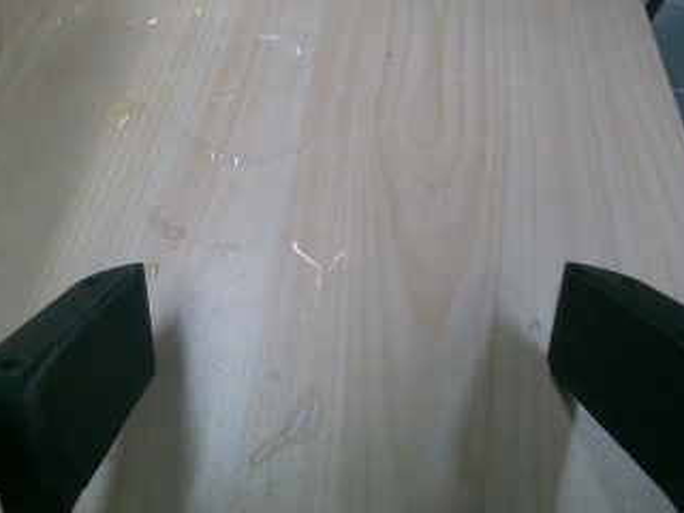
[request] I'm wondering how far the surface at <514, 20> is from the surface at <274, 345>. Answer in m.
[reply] 0.136 m.
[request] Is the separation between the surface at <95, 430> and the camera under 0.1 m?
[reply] Yes.
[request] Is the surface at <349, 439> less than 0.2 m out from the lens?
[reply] Yes.
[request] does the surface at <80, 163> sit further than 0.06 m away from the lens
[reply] Yes.
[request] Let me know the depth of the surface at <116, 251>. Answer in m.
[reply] 0.107 m.
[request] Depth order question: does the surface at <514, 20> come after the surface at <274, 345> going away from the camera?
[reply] Yes.
